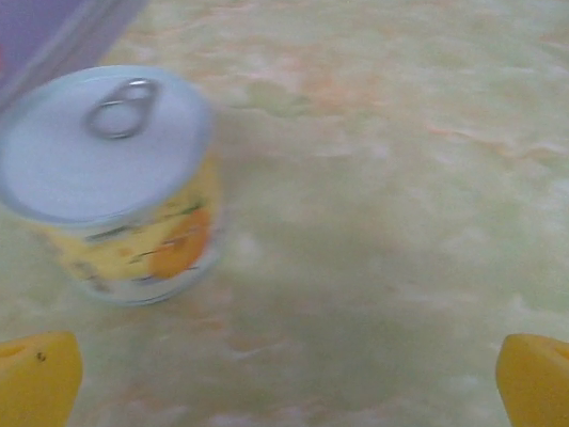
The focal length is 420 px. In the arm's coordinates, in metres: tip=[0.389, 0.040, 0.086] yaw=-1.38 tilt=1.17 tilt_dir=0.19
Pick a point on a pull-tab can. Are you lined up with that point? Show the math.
Pull-tab can: pixel (107, 182)
Going straight down, the gripper lands at: (286, 399)
Offset right in the picture ~ -0.059 m
Offset up in the picture ~ 0.050 m
Picture right, in the arm's axes = (cos(yaw), sin(yaw)) = (cos(-1.38), sin(-1.38)) = (0.190, -0.982)
Picture up, in the arm's axes = (-sin(yaw), cos(yaw)) = (0.982, 0.190)
Move = offset right * picture right + offset up * picture up = -0.059 * (0.190, -0.982) + 0.050 * (0.982, 0.190) = (0.038, 0.067) m
New position = tip + move = (0.389, 0.040) + (0.038, 0.067) = (0.427, 0.107) m
Distance to move = sqrt(0.038**2 + 0.067**2) = 0.077 m
Lined up (within 0.02 m)? 0.077 >= 0.02, so no
